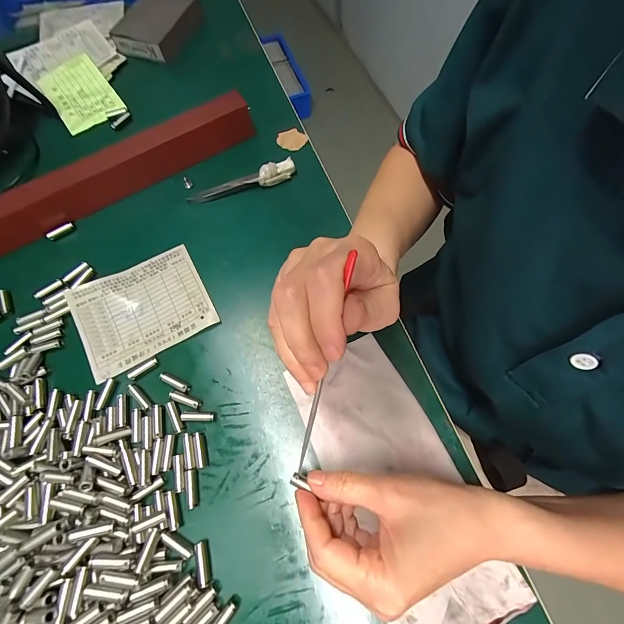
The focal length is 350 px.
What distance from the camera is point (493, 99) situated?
0.20 meters

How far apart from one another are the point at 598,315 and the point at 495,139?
116 millimetres

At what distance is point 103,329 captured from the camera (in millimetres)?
295

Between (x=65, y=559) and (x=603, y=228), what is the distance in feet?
1.15

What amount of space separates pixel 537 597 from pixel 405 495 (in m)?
0.12

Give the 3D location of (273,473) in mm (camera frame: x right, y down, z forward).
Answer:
(-28, 117, 252)

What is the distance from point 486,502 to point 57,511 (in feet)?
0.88

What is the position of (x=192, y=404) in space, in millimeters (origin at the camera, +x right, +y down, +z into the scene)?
(-92, 71, 267)

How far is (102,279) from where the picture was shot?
1.007ft

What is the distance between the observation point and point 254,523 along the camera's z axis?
240mm

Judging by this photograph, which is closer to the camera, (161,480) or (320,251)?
(320,251)

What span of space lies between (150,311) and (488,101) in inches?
11.41

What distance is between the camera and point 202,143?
1.141 ft

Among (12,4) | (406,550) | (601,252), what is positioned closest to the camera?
(601,252)

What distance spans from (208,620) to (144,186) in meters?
0.37

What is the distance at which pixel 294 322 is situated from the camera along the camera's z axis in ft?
0.52

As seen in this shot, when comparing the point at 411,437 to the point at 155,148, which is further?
the point at 155,148

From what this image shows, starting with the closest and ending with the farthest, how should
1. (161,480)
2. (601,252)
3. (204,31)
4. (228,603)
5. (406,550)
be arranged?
1. (601,252)
2. (406,550)
3. (228,603)
4. (161,480)
5. (204,31)

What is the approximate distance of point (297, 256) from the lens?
7.47 inches

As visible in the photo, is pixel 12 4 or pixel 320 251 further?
pixel 12 4

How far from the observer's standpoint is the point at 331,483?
21.1 centimetres

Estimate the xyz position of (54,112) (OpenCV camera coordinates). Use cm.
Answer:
(-28.6, -22.2, 38.7)

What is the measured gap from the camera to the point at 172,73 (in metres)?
0.43
